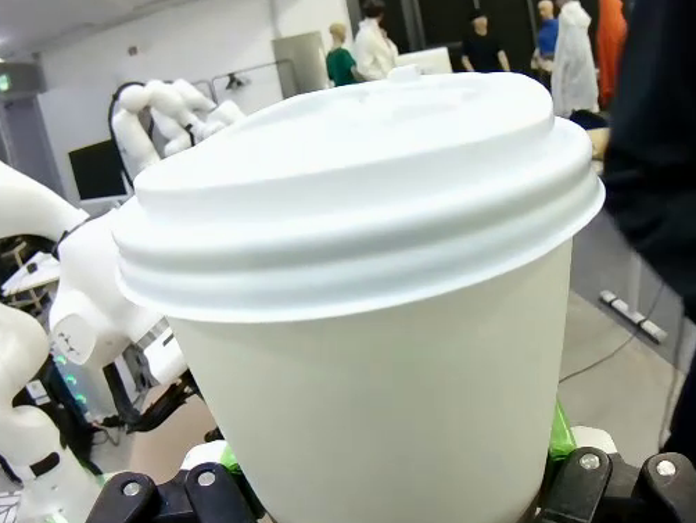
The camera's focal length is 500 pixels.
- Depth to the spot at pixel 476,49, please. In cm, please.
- 566.8 centimetres.
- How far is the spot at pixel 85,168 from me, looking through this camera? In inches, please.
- 110.0 inches.
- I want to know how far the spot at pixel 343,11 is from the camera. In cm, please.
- 580.5 centimetres.
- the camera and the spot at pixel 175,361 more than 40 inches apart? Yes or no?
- No.
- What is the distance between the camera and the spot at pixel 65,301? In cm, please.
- 46.6 centimetres.
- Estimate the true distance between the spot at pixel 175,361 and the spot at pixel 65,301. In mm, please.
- 150 millimetres.
